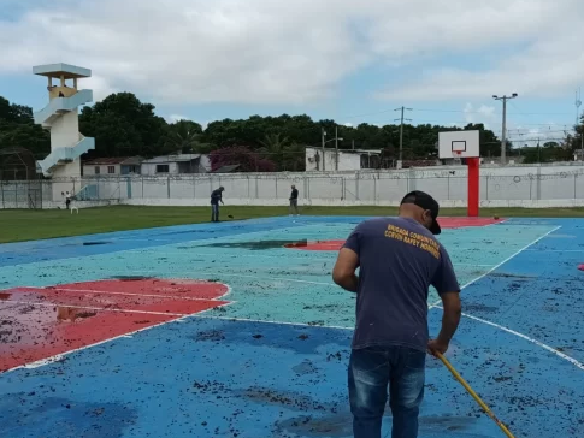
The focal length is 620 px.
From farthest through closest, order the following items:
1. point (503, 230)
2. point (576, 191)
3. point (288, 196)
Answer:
point (288, 196) > point (576, 191) > point (503, 230)

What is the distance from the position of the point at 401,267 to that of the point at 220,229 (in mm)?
24439

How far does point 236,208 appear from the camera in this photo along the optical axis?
164 ft

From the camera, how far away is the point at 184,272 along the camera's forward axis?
46.7ft

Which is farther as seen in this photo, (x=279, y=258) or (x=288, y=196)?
(x=288, y=196)

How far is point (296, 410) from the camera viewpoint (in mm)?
5421

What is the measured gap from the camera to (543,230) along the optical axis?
24224mm

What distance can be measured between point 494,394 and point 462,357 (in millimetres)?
1176

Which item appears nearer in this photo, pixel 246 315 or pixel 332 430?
pixel 332 430

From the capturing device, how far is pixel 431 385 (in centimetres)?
592

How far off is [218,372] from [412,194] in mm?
3450

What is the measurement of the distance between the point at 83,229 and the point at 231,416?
2513 cm

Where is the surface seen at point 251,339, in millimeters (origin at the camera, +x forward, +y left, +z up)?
(7905, 514, -1532)

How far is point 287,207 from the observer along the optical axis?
5077 cm

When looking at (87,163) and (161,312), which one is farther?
(87,163)

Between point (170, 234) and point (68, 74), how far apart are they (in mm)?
38943

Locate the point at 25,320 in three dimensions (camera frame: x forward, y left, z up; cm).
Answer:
(948, 393, -151)

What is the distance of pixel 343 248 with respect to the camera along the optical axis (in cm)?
375

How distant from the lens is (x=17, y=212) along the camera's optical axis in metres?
51.5

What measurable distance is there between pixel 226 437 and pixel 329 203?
48355 mm

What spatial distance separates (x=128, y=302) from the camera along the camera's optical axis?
35.0ft

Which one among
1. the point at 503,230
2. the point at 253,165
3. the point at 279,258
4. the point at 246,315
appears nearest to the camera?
the point at 246,315

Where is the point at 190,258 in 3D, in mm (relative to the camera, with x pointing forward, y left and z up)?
(17034, 2721, -1061)
